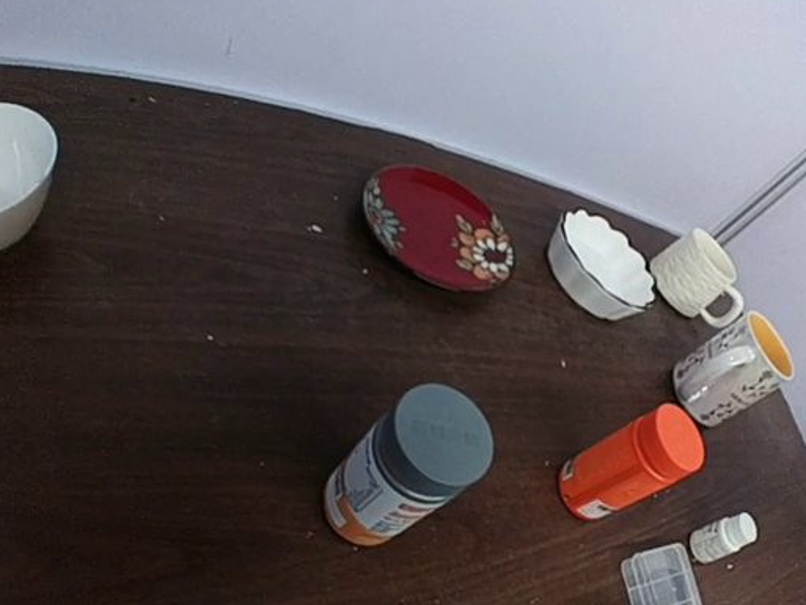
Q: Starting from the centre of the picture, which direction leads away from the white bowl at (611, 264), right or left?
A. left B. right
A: A. left
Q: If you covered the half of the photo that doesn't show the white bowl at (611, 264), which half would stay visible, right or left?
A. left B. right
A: B. right
